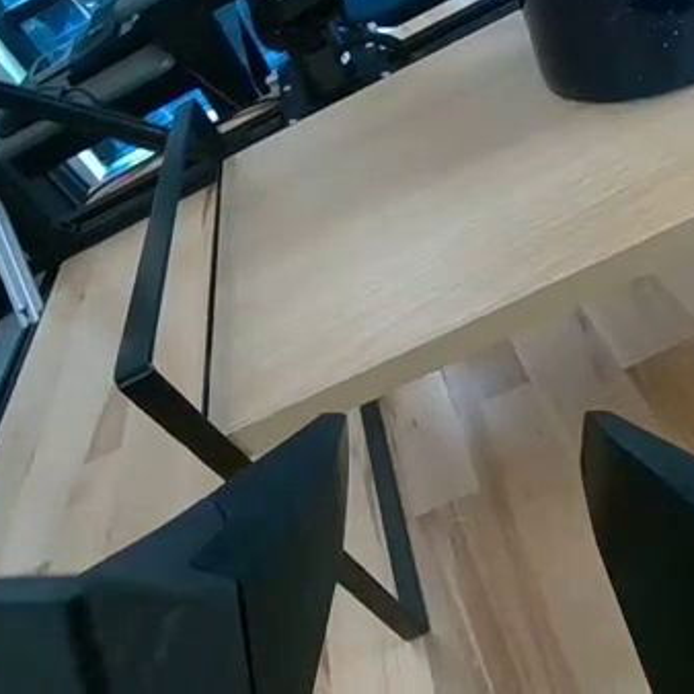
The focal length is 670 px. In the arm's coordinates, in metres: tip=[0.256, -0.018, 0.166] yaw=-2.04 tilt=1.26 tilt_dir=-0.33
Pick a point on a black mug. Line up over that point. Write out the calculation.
Black mug: pixel (641, 19)
Going straight down, the gripper lands: below the image
Error right in the image ≈ 0.066 m
Error up in the image ≈ 0.151 m
Image right, in the arm's axes = (cos(yaw), sin(yaw)) = (cos(-2.04), sin(-2.04)) = (-0.452, -0.892)
Image up, in the arm's axes = (-sin(yaw), cos(yaw)) = (0.892, -0.452)
Move = error right · image right + error up · image up = 0.066 · (-0.452, -0.892) + 0.151 · (0.892, -0.452) = (0.105, -0.127) m
Target = tip + move = (0.256, -0.018) + (0.105, -0.127) = (0.361, -0.145) m
Length of the move = √(0.105² + (-0.127)²) = 0.165 m
Lined up to begin with (within 0.02 m)? 0.165 ≥ 0.02, so no
